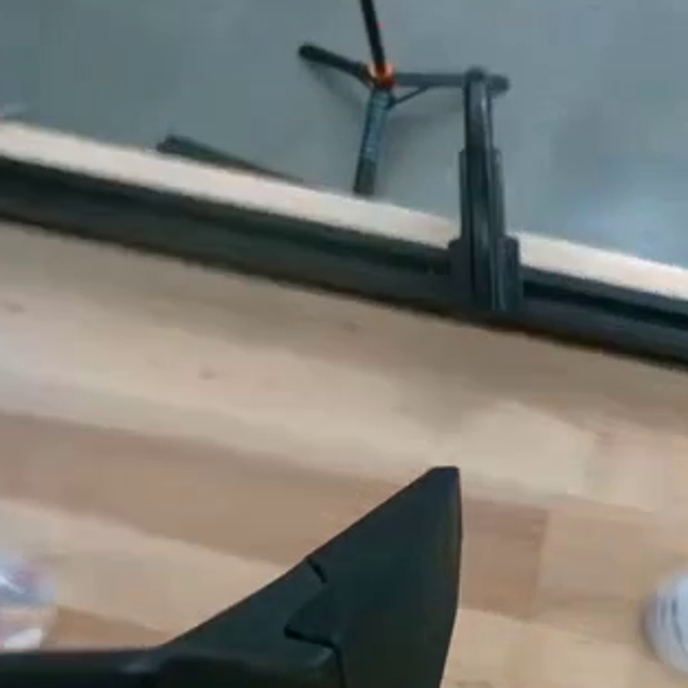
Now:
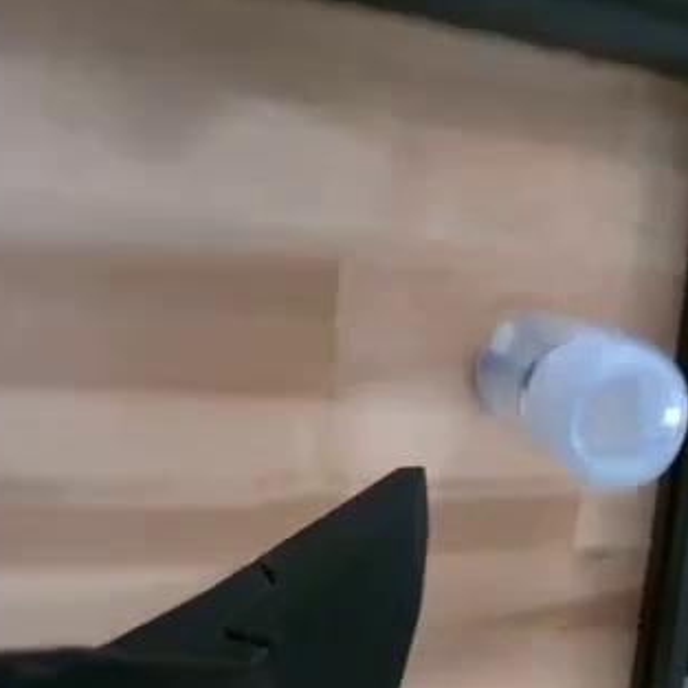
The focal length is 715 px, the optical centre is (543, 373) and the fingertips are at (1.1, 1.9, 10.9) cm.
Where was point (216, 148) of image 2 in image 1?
[480, 428]
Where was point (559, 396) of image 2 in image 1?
out of view
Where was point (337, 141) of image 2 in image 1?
[558, 430]
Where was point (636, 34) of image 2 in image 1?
out of view
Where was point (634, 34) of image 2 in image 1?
out of view
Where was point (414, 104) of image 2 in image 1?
[615, 409]
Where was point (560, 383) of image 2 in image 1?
out of view
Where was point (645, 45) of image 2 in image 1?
out of view
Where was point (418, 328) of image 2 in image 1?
[602, 572]
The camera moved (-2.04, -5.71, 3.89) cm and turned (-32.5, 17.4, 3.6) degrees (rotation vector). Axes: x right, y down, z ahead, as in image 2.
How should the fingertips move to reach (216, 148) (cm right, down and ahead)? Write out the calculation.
Same point in image 1: (480, 428)
Lens distortion: small
Without the rotation = (480, 428) rotated by (32.5, -17.4, -3.6) degrees = (206, -13)
Disparity in y = -13 - 148 = -161 px
Pixels from centre = -13 - 373 = -386 px
Depth = (focal length * move down - pixels from centre * move ahead) / disparity = (715 * (-5.71) - (-386) * 3.89) / (-161) = (-4082.65 - (-1501.54)) / (-161) = -2581.11 / (-161) = 16.0 cm
Right of the camera = (x - centre x) * depth / focal length = (216 - 543) * 16.0 / 715 = -7.3 cm
Down from the camera = (y - centre y) * depth / focal length = (148 - 373) * 16.0 / 715 = -5.0 cm
From the fingertips = (right, down, depth) - fingertips = (-7.3, -5.0, 16.0) - (1.1, 1.9, 10.9) = (-8.4, -6.9, 5.1) cm
Between the fingers? no
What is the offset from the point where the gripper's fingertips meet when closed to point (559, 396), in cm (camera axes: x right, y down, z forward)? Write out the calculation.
Same point in image 1: out of view, so can't triangulate
Depth by eye ≈ 14.9 cm
Right of the camera = (x - centre x) * depth / focal length = (559 - 543) * 14.9 / 715 = 0.3 cm
Down from the camera = (y - centre y) * depth / focal length = (396 - 373) * 14.9 / 715 = 0.5 cm
From the fingertips = (right, down, depth) - fingertips = (0.3, 0.5, 14.9) - (1.1, 1.9, 10.9) = (-0.8, -1.4, 4.0) cm
Between the fingers? no
